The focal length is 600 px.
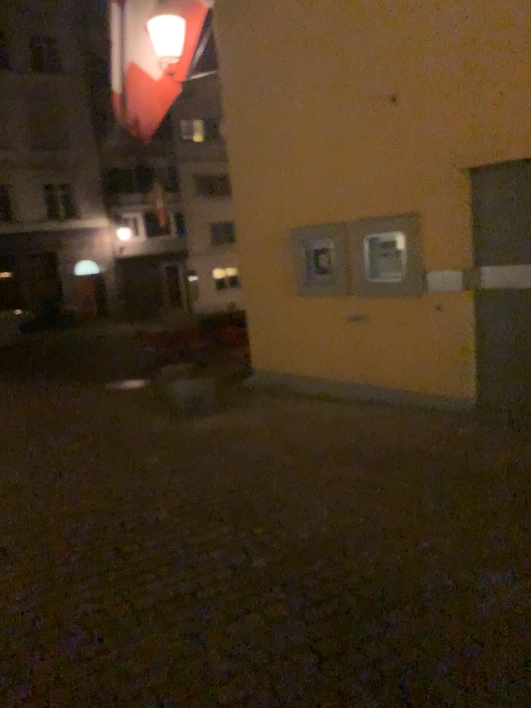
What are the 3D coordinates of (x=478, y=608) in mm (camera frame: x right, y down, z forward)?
(885, 1084, 2471)

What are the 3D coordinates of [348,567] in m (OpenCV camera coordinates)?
(0.41, 1.07, 2.89)

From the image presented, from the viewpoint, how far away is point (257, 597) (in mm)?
2682

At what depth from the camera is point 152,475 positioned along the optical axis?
442 cm

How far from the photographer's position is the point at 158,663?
229 cm

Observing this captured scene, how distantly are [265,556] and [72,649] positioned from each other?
1024 millimetres

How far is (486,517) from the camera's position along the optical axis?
10.8ft

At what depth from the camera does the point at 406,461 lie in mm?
4266

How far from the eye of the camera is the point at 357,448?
15.3 feet

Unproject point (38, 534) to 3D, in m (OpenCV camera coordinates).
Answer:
(-1.36, 1.13, 3.60)

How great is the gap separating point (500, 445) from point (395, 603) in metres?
2.10

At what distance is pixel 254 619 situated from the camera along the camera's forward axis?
252cm

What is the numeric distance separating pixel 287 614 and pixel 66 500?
2127mm

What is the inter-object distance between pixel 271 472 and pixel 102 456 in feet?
5.15

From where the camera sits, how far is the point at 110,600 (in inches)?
109

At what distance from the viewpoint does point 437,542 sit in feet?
10.1
